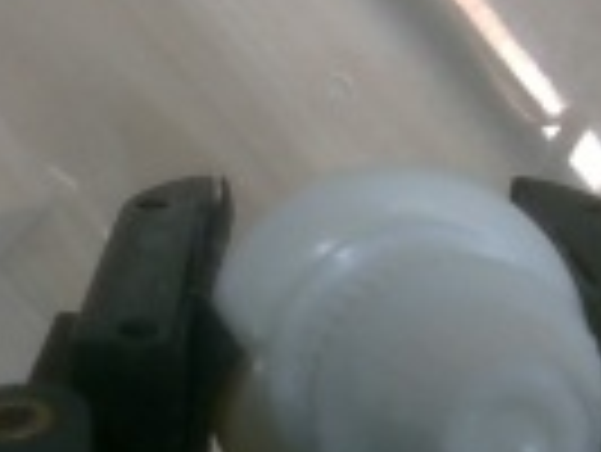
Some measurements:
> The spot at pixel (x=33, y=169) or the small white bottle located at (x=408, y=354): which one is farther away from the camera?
the spot at pixel (x=33, y=169)
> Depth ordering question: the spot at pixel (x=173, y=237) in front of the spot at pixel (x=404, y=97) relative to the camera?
yes
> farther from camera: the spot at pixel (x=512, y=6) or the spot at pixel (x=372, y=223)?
the spot at pixel (x=512, y=6)
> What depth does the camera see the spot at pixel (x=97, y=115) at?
17.9 cm
